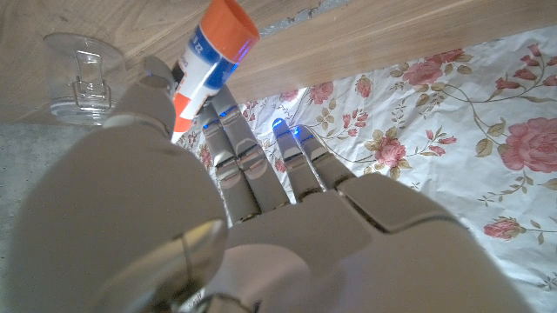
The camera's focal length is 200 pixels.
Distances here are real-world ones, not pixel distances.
Between the point at 170,34 and the point at 487,227, the distance is 555 mm.
Between the point at 80,123 and the point at 116,56, the distance is 99 mm.
Between the point at 327,28 and the point at 488,242, the distance is 413 mm.
From the viewpoint of this photo, the point at 80,123 is 272 mm away.
